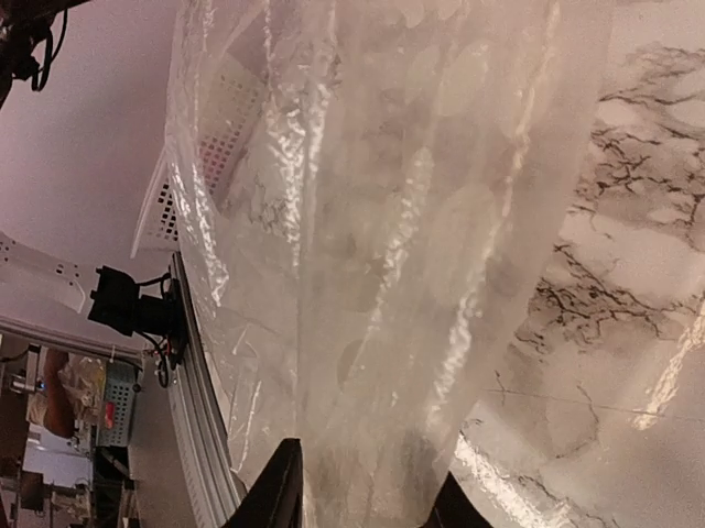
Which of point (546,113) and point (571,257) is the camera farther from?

That's point (546,113).

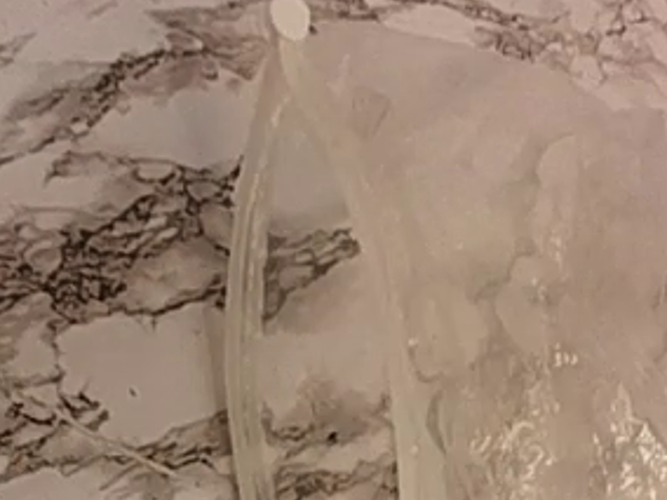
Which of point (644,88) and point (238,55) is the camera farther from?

That's point (644,88).

